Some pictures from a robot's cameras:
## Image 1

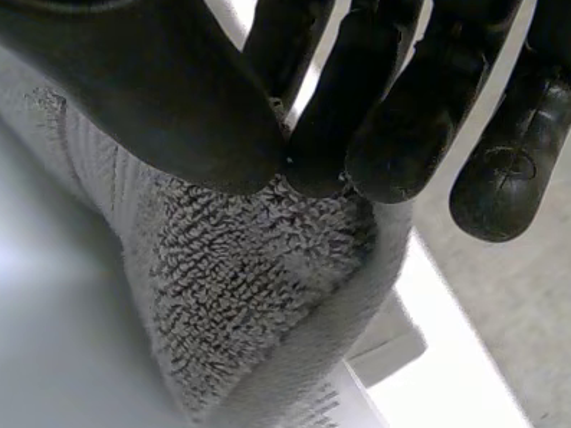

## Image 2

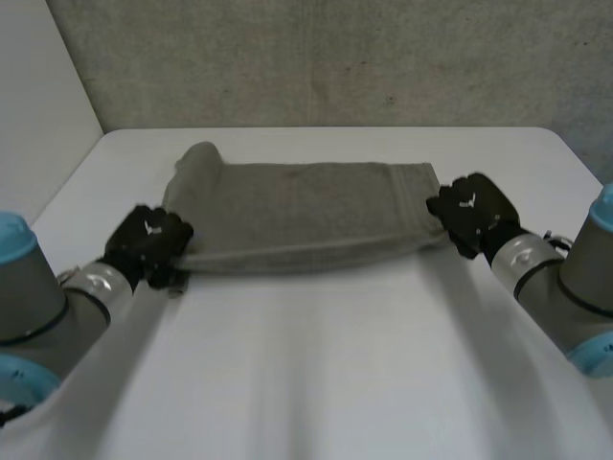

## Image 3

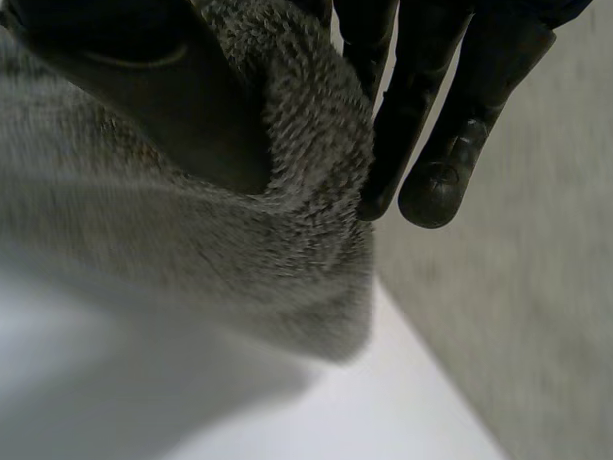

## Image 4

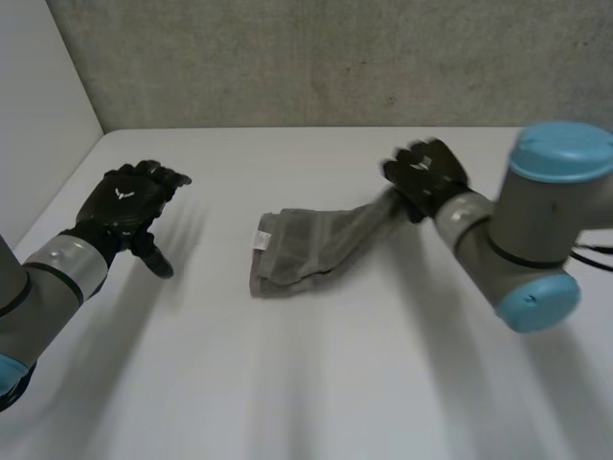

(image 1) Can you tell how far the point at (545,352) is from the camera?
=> 55.5 cm
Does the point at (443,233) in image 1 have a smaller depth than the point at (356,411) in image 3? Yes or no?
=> No
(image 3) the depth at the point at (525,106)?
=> 51.8 cm
